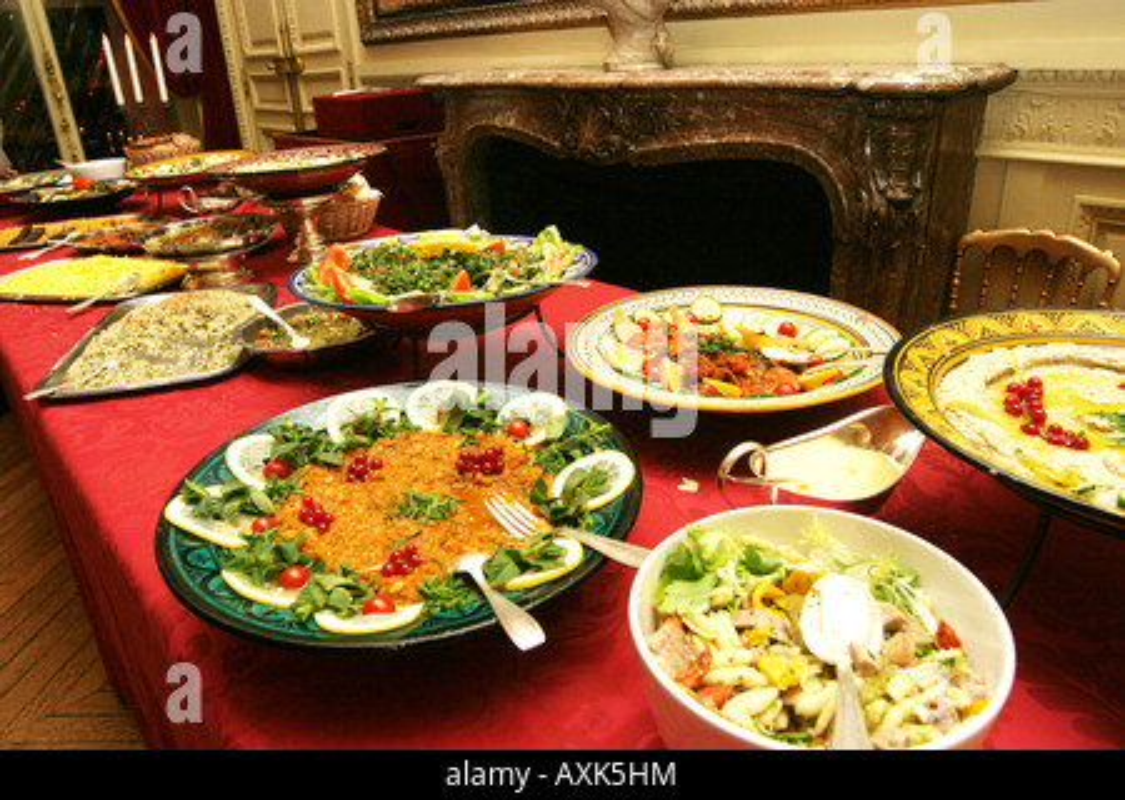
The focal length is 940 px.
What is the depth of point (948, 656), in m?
0.674
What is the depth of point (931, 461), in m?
1.067
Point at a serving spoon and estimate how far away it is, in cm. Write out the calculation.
Pixel: (838, 643)
Edges: (836, 573), (853, 748)
Span in the image = sqrt((853 - 836)^2 + (748 - 573)^2) = 176 px
Physical span ≈ 13.0 cm
Distance = focal length * physical span / span in the image = 940 * 13.0 / 176 = 69.4 cm
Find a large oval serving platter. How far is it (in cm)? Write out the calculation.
Pixel: (431, 628)
Edges: (166, 578), (631, 523)
Span in the image = sqrt((631 - 166)^2 + (578 - 523)^2) = 468 px
Physical span ≈ 39.3 cm
Distance = focal length * physical span / span in the image = 940 * 39.3 / 468 = 78.9 cm
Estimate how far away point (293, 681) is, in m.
0.797
